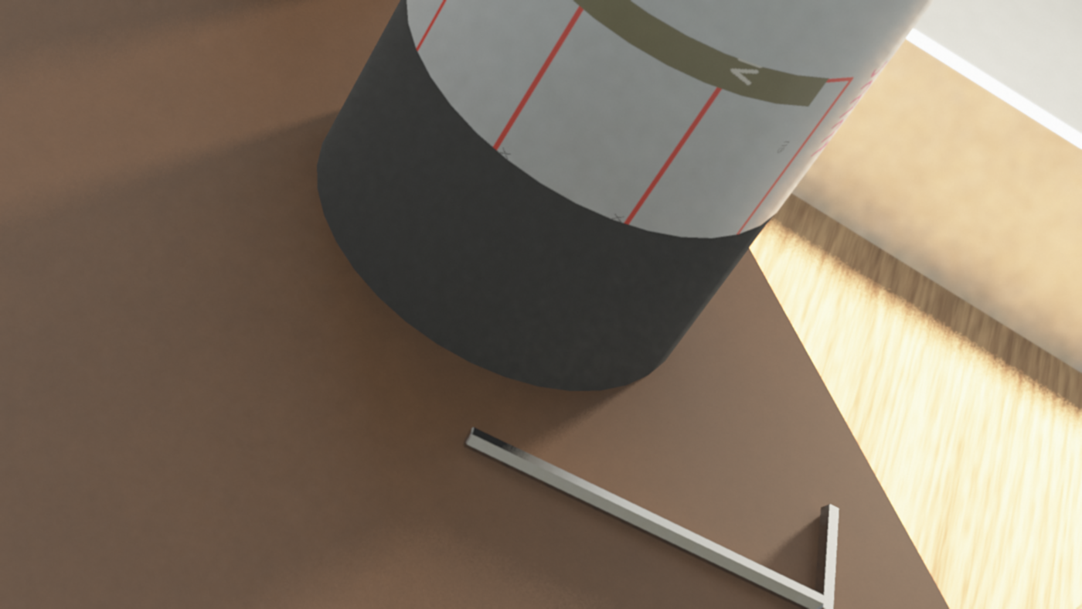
Query: i need the depth for the hex key at (x=671, y=529)
1: 14.2 inches
2: 4.7 inches
3: 2.7 inches
4: 8.2 inches
Result: 1
Query: Tell me the distance between the camera and the spot at (x=369, y=270).
1: 14.6 inches
2: 9.5 inches
3: 6.2 inches
Result: 1
Query: How far away does the spot at (x=474, y=270) sit from the point where this was shot?
1: 97.3 inches
2: 51.2 inches
3: 14.2 inches
4: 26.9 inches
Result: 3
Query: Estimate the real-world distance between the hex key at (x=671, y=529) and the spot at (x=369, y=270).
1: 1.4 inches
2: 2.7 inches
3: 0.7 inches
4: 0.3 inches
Result: 2
Query: Need depth of the spot at (x=750, y=318) from the camera.
1: 25.0 inches
2: 10.9 inches
3: 16.5 inches
4: 38.0 inches
Result: 3
Query: what depth is the spot at (x=438, y=362) at
1: 14.5 inches
2: 10.1 inches
Result: 1
Query: How far does the spot at (x=750, y=318) sit from the spot at (x=523, y=234)?
1: 3.2 inches
2: 5.8 inches
Result: 1
Query: How far is the spot at (x=660, y=455) from me, looking through this camera?
1: 21.7 inches
2: 14.9 inches
3: 31.8 inches
4: 46.5 inches
Result: 2
